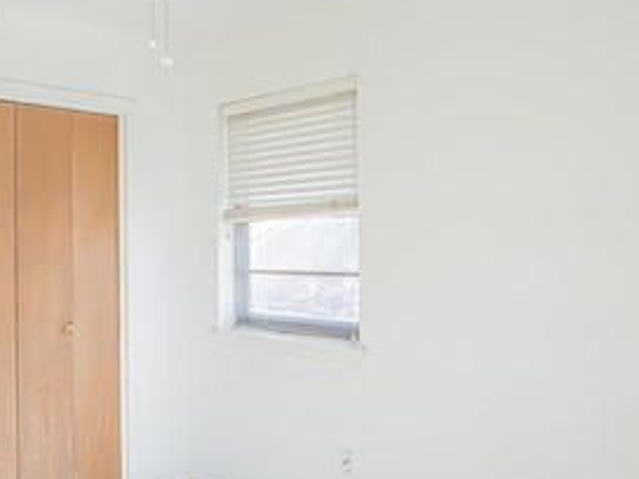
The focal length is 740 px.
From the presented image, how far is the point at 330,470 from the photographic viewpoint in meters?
3.36

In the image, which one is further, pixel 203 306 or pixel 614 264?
pixel 203 306

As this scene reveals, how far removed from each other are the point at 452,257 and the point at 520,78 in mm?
687

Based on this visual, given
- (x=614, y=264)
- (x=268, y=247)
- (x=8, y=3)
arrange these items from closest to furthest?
(x=614, y=264), (x=8, y=3), (x=268, y=247)

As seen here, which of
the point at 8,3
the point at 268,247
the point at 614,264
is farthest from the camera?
the point at 268,247

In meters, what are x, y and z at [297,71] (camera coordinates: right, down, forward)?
(-0.12, -0.77, 3.47)

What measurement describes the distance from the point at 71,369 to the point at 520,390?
6.53 feet

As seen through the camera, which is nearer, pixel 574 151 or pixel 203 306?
pixel 574 151

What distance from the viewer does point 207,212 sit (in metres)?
3.86

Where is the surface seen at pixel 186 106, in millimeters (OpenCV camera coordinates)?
(-728, -720, 3975)

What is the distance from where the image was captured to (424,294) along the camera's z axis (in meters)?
3.07

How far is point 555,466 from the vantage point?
9.00 ft

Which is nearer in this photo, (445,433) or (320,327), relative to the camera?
(445,433)

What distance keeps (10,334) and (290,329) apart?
4.39ft

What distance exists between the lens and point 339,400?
3332mm

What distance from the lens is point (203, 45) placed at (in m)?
3.88

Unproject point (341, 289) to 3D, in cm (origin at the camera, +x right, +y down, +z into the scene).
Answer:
(8, 23, 348)

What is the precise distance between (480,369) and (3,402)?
2.03 m

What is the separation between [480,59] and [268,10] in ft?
3.58

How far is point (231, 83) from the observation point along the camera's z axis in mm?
3749

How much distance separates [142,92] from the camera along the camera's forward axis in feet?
12.4

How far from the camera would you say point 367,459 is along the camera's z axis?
324cm

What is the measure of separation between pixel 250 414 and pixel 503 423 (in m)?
1.31
